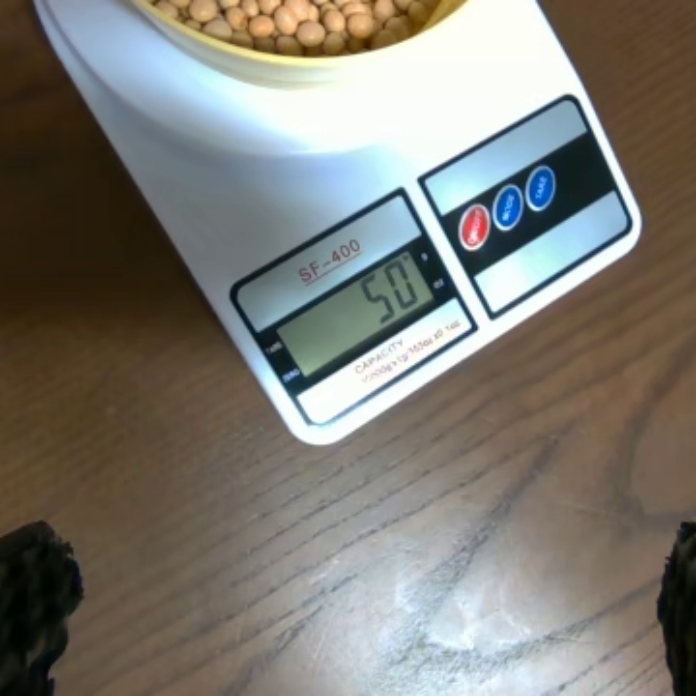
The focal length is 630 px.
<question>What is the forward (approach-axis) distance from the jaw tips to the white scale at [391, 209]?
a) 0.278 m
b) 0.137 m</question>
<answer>b</answer>
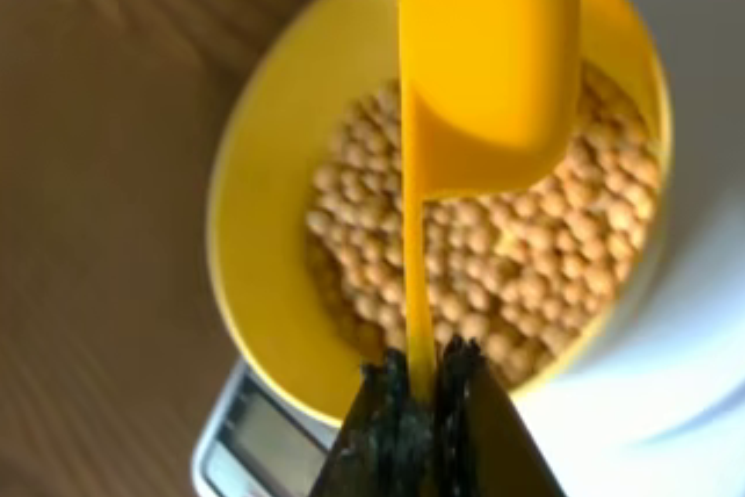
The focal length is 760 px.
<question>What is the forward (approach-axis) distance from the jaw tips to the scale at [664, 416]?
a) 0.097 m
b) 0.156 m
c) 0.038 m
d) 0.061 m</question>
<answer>d</answer>
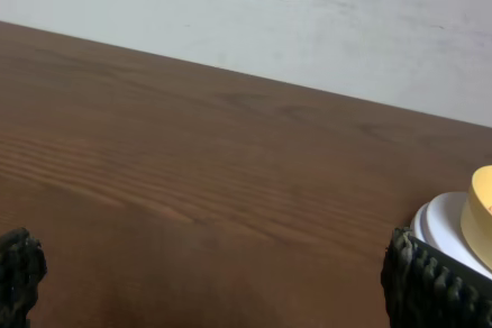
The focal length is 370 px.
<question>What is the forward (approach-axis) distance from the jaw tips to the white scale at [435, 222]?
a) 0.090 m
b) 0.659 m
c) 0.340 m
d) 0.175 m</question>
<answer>d</answer>
